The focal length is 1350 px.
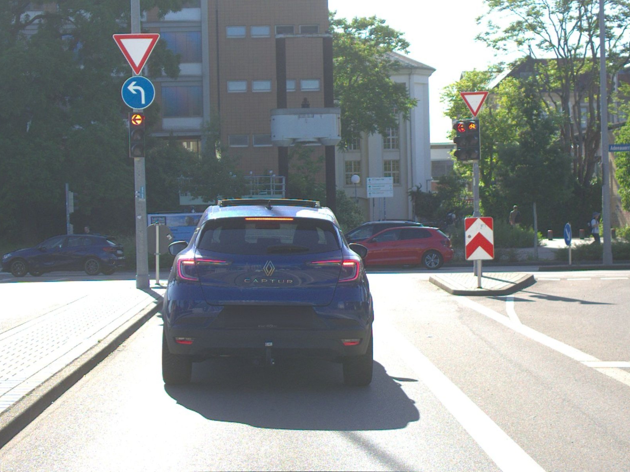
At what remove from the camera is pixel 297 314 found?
10808mm

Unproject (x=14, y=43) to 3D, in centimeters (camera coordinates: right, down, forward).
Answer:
(-1356, -864, 6063)

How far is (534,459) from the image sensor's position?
843 cm

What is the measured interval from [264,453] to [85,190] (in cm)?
4633

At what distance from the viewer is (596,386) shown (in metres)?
11.9

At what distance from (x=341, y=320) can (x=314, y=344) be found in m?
0.30

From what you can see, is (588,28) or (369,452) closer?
(369,452)

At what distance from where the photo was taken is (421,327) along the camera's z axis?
694 inches

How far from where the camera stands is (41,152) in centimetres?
6120

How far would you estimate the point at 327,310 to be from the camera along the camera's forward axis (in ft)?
35.5

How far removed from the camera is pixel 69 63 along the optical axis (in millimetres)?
62202

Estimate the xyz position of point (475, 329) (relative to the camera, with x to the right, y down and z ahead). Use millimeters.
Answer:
(2095, 1207, 17660)

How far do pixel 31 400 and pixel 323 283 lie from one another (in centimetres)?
252

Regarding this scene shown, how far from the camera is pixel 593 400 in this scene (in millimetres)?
11010

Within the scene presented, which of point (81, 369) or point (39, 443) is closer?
point (39, 443)

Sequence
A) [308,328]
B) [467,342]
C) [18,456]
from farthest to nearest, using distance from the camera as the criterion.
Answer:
[467,342]
[308,328]
[18,456]

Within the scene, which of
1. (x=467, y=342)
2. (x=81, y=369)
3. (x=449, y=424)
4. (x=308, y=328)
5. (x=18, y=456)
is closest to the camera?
(x=18, y=456)

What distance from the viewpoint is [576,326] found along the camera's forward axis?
1801 cm

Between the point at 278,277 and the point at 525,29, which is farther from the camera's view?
the point at 525,29

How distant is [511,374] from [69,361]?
414 centimetres

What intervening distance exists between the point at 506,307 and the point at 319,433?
480 inches

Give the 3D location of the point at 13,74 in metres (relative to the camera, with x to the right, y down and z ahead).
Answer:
(-13.53, -7.23, 60.48)

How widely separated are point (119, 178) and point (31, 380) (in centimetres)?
5284
